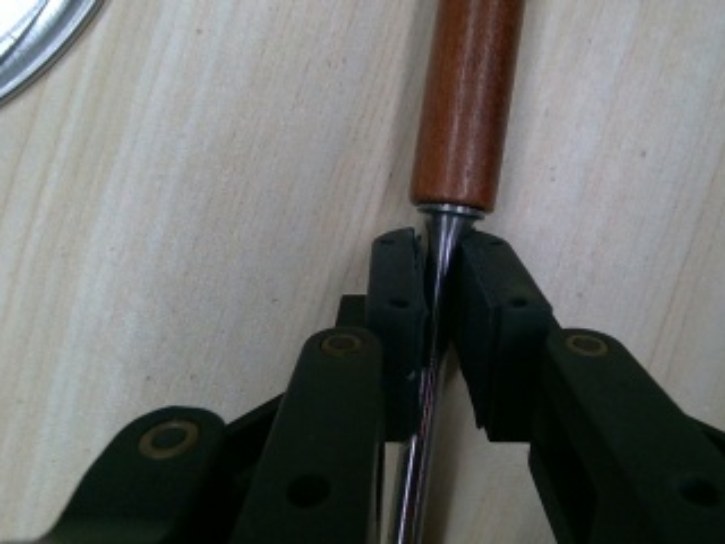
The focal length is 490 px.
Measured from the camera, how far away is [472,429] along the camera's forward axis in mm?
111

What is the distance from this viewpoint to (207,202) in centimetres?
11.2

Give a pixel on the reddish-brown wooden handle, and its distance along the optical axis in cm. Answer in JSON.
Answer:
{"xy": [467, 103], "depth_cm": 8.5}

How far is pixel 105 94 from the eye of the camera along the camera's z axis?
0.113 meters

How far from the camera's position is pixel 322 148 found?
0.111 meters

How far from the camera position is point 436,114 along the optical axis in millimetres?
87

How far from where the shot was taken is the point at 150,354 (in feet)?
0.374

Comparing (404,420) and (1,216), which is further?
(1,216)

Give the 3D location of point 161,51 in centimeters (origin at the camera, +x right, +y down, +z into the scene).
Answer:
(-4.4, -4.9, 11.2)

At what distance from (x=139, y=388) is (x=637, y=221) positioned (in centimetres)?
11.9

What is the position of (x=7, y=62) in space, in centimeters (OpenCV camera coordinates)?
(-7.7, -4.5, 11.2)

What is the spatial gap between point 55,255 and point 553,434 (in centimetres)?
11.0

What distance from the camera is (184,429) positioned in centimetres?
6.4

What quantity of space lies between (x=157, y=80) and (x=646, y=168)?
11.2 cm

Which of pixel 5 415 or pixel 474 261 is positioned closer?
pixel 474 261

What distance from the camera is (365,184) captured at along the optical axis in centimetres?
11.0

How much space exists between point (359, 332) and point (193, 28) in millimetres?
81
